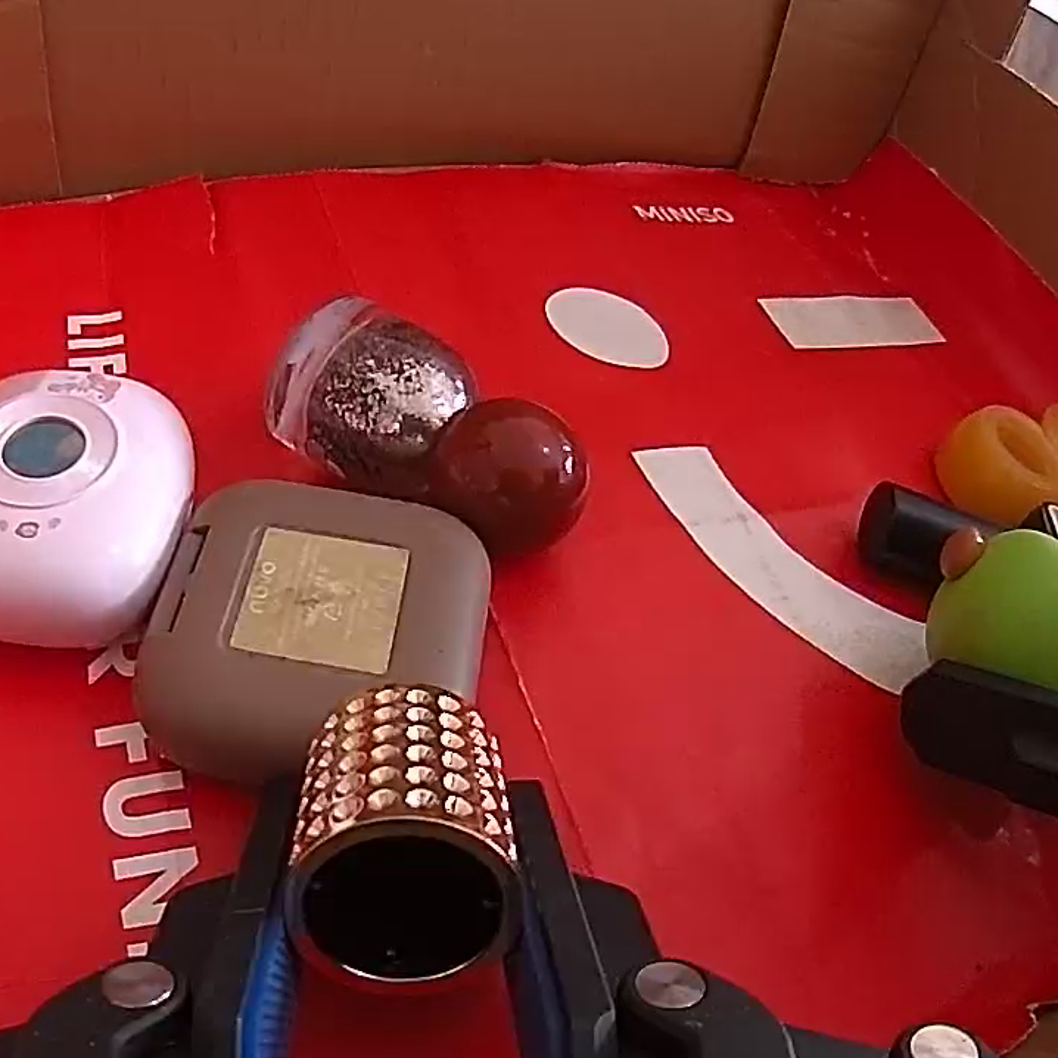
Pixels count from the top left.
Would the studded gold cylinder located at (401, 886) have a smaller row number than the toy in an image array where row 0 is the top? no
Suppose the image is mirrored across its vertical midline. Is the toy then right or left of centre? left
If the studded gold cylinder located at (401, 886) stays put and the toy is nudged sideways toward it, is the toy nudged left or right? left
Zoomed in at the bottom of this image and scrolling up, which of the dark red ball or the studded gold cylinder located at (401, 886) comes into view first? the studded gold cylinder
